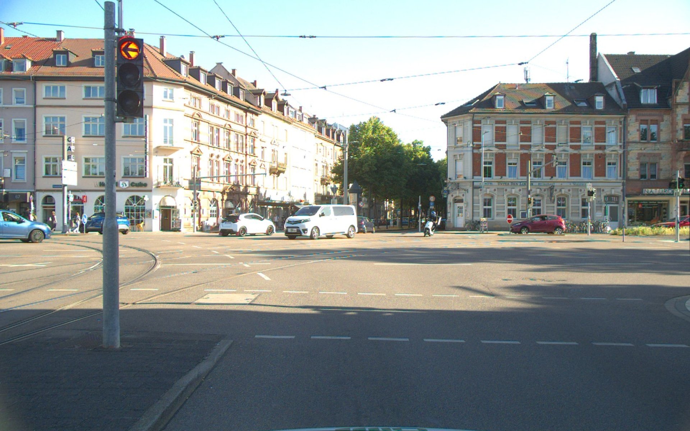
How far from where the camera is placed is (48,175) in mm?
57145

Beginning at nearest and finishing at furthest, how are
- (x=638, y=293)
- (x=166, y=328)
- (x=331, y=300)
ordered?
1. (x=166, y=328)
2. (x=331, y=300)
3. (x=638, y=293)

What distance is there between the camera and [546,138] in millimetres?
58104

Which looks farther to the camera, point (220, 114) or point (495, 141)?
point (220, 114)

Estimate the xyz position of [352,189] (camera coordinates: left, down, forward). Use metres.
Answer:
(-0.14, -2.40, 65.14)

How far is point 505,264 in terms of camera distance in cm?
1702

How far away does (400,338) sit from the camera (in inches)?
279

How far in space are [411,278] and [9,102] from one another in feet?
187

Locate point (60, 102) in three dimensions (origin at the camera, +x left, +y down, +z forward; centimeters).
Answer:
(2852, -1025, 5703)

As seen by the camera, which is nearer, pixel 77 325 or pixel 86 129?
pixel 77 325

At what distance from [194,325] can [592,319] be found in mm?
5732

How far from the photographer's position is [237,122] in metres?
71.1

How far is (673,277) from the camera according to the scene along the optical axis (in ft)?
46.9

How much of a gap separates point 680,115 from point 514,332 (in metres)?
59.7

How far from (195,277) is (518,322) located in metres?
7.38

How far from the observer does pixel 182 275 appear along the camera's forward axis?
13.2 meters

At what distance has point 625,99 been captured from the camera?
58537 millimetres

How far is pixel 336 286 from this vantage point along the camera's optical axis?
38.2 ft

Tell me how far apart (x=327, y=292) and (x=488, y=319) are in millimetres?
3299

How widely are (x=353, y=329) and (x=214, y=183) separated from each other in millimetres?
60289

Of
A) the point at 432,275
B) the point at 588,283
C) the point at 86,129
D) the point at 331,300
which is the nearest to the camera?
the point at 331,300

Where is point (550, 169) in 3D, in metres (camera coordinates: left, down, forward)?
(-20.01, -4.02, 58.09)

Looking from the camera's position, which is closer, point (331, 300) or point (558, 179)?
point (331, 300)
